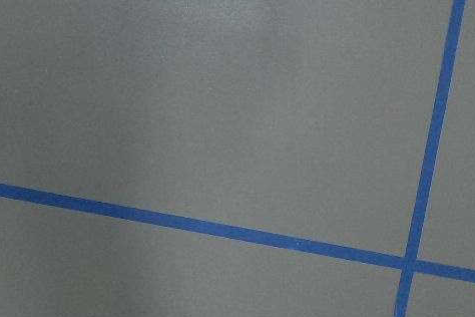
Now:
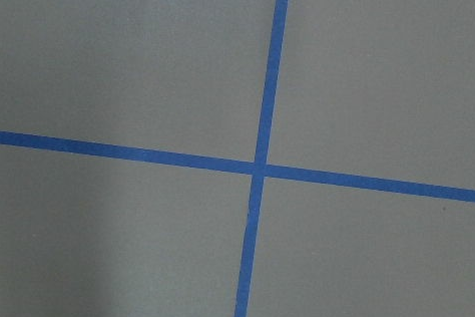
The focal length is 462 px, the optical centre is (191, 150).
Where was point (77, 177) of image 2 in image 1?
[229, 261]
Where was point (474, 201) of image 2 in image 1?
out of view
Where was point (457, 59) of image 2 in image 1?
out of view
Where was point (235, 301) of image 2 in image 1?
out of view
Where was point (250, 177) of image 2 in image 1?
[399, 271]
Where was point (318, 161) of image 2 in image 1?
[466, 258]
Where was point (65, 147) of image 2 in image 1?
[219, 232]
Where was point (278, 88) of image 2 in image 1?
[432, 184]
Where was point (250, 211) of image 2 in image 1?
[396, 305]
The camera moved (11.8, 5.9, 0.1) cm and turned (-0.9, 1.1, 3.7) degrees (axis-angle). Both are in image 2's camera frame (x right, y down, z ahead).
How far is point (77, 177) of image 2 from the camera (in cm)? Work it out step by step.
Match in image 1: (229, 261)
Lens distortion: small
With the camera's turn undone = (229, 261) rotated by (0.9, -1.1, -3.7) degrees = (227, 251)
Disparity in x = 227 - 77 = 150 px
Pixels from centre = 227 - 191 = 36 px
Depth = (focal length * move right - pixels from centre * move ahead) / disparity = (462 * 11.8 - 36 * 0.1) / 150 = (5451.6 - 3.6) / 150 = 5448 / 150 = 36.3 cm
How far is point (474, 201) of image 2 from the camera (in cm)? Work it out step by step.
Match in image 1: out of view, so can't triangulate
Depth ~ 39.2 cm
